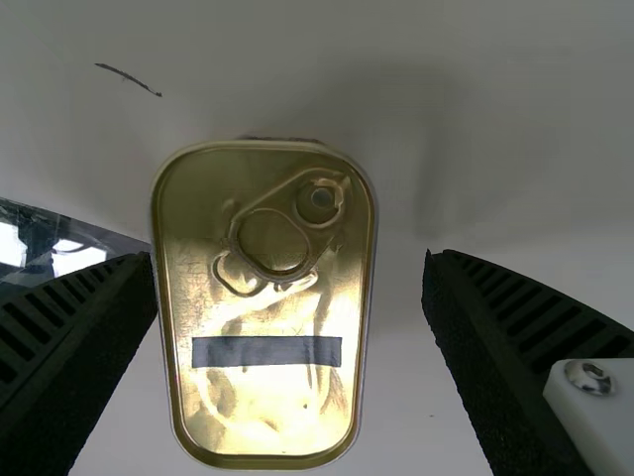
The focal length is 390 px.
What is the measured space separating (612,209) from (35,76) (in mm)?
216

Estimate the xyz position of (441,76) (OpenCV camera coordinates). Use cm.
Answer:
(4.3, -5.5, 13.3)

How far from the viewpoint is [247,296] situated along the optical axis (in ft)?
0.356

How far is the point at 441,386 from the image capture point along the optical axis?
174 mm

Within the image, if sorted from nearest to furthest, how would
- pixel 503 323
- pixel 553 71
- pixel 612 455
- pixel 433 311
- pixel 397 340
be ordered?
pixel 612 455 → pixel 503 323 → pixel 433 311 → pixel 553 71 → pixel 397 340

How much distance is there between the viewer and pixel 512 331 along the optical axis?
0.263ft

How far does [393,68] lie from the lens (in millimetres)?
132

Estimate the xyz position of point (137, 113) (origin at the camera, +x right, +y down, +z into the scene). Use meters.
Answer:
(-0.064, -0.044, 0.136)

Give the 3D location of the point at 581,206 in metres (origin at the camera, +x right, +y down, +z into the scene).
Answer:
(0.102, -0.012, 0.149)

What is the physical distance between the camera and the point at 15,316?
0.082m

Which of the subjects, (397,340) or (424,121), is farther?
(397,340)

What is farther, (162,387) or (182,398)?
(162,387)

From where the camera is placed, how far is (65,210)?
0.146 metres

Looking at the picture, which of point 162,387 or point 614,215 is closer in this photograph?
point 614,215

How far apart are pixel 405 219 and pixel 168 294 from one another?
0.291 ft

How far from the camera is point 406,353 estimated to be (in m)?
0.169

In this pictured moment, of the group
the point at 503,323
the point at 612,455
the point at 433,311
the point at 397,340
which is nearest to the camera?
the point at 612,455

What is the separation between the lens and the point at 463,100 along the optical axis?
136 millimetres

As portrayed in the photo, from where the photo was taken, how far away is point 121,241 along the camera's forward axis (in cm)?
15.1

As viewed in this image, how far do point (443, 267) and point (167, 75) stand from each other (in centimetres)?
10.9

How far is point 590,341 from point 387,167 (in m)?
0.088

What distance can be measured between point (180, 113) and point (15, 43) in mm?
57

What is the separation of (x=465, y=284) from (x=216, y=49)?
0.354ft
